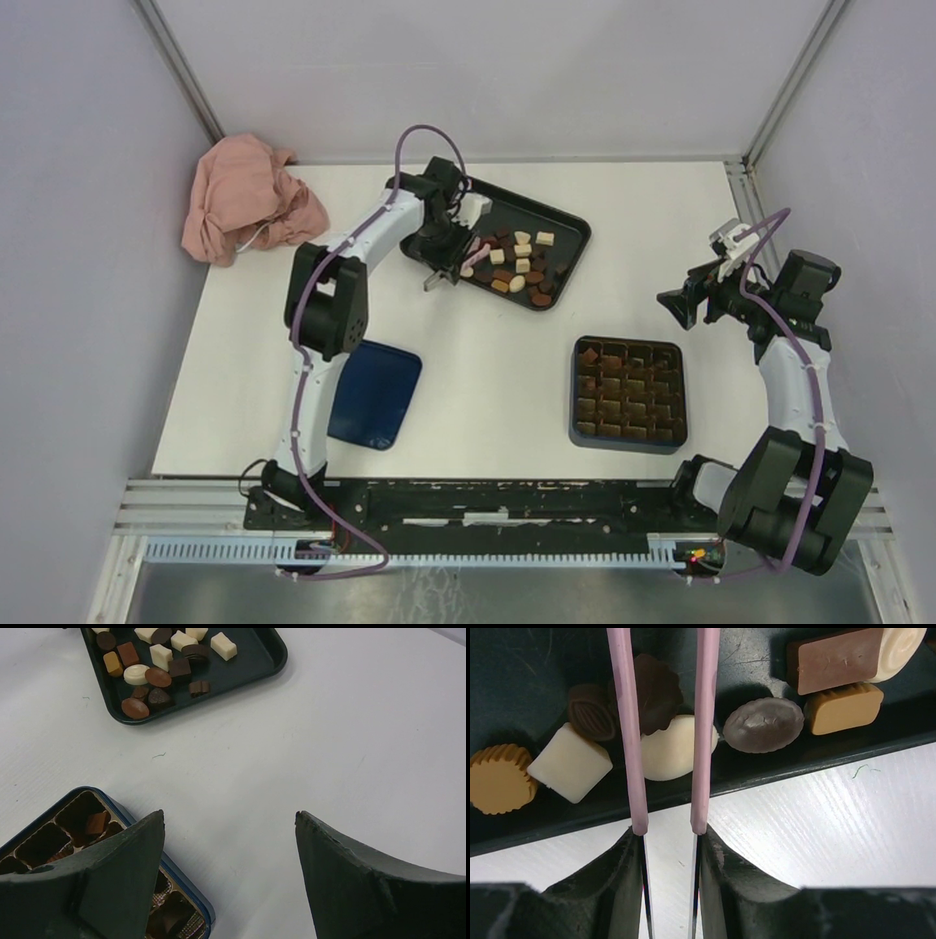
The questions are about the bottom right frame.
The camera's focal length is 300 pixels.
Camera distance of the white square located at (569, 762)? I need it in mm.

128 mm

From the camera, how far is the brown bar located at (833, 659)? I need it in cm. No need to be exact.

12 cm

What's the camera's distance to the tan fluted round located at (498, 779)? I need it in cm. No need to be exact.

13 cm

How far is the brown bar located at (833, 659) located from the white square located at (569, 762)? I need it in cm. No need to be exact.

12 cm

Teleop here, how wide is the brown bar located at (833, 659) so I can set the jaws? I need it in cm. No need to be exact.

2 cm

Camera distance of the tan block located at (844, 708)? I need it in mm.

135 mm

